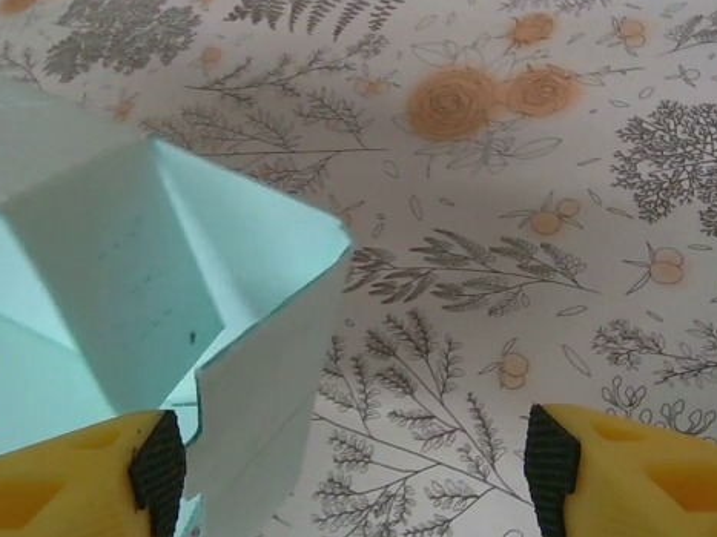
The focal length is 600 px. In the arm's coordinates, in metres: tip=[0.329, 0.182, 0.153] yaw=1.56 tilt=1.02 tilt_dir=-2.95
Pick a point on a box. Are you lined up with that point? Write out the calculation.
Box: at (254, 362)
Spot straight below the gripper: (480, 506)
Error right in the image ≈ -0.019 m
Error up in the image ≈ 0.014 m
Image right, in the arm's axes = (cos(yaw), sin(yaw)) = (cos(1.56), sin(1.56)) = (0.011, 1.000)
Image up, in the arm's axes = (-sin(yaw), cos(yaw)) = (-1.000, 0.011)
Move = error right × image right + error up × image up = -0.019 × (0.011, 1.000) + 0.014 × (-1.000, 0.011) = (-0.014, -0.019) m
Goal = tip + move = (0.329, 0.182) + (-0.014, -0.019) = (0.315, 0.163) m
Distance to move = √((-0.014)² + (-0.019)²) = 0.024 m
Lined up (within 0.02 m)? 0.024 ≥ 0.02, so no
